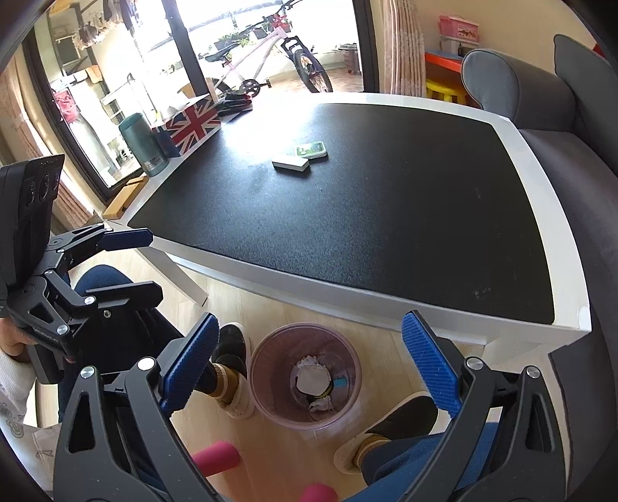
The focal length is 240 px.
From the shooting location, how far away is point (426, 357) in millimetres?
83

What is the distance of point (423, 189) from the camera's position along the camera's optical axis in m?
0.26

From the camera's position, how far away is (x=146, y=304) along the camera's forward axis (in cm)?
12.1

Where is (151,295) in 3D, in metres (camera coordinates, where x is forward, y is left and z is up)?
(0.122, 0.097, -0.028)

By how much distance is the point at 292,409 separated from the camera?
0.46m

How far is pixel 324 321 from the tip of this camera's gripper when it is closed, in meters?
0.55

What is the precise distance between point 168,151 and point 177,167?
0.09m

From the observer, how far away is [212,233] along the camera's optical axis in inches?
11.16

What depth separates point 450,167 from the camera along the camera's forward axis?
27.8cm

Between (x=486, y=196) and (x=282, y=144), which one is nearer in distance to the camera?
(x=486, y=196)

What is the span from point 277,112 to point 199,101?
0.667 ft

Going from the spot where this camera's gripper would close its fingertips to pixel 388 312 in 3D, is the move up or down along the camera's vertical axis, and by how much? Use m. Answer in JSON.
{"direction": "down", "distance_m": 0.023}

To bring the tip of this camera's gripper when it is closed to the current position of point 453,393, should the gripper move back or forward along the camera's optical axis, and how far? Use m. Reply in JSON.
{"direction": "back", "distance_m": 0.071}

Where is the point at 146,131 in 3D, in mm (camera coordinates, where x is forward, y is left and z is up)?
(384, 356, 263)

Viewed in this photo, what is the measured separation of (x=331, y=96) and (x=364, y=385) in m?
0.74

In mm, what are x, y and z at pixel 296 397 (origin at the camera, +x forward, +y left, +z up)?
(516, 29, -370)

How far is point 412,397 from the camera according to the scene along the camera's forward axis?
462mm

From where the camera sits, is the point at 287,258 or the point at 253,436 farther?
the point at 253,436

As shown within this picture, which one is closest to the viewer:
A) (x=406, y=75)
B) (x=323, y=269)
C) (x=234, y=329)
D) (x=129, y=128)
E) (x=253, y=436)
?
(x=323, y=269)

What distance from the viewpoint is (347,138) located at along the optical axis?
0.36m

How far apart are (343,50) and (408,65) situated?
4.577 feet

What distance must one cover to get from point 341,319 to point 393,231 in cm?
46.5

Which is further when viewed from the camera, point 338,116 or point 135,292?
point 338,116

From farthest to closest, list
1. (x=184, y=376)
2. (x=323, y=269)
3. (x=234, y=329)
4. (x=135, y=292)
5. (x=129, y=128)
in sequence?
(x=234, y=329) > (x=129, y=128) > (x=323, y=269) > (x=135, y=292) > (x=184, y=376)

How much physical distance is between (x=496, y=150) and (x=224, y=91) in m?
1.72

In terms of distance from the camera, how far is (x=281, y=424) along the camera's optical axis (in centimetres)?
32.7

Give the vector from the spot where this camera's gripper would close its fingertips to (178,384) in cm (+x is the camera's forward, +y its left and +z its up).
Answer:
(-6.3, 4.8, -1.2)
